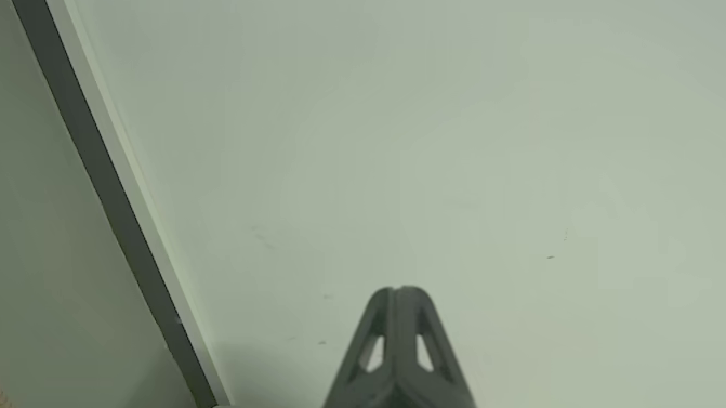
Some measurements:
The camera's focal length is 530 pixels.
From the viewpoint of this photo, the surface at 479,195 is 65.4cm away.
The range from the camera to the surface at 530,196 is 64.7cm.
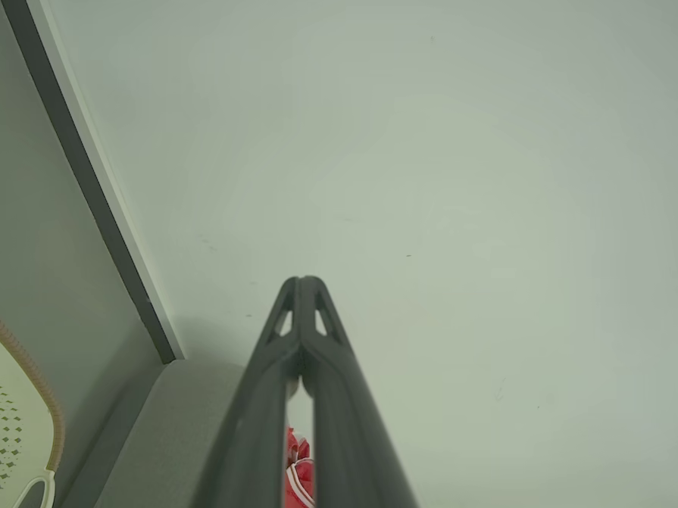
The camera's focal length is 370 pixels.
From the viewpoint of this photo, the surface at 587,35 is 53.6cm away.
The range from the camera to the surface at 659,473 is 96.4cm.
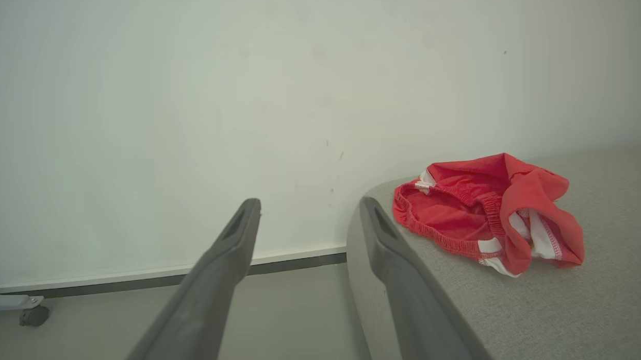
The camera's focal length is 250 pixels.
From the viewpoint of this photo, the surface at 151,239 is 67.0cm away.
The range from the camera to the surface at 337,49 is 52.7cm.
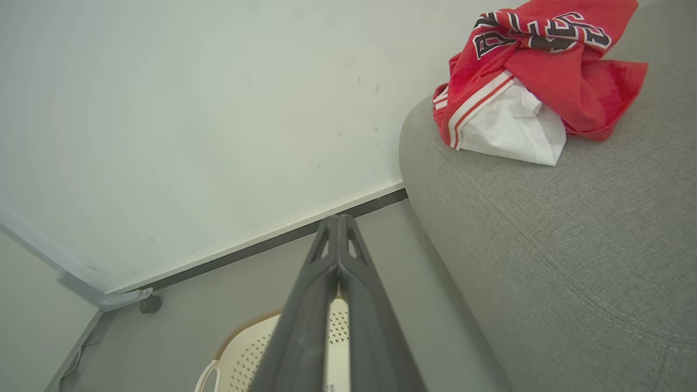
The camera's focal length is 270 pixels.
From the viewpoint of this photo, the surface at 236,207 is 79.4cm away.
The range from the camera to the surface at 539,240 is 23.7cm.
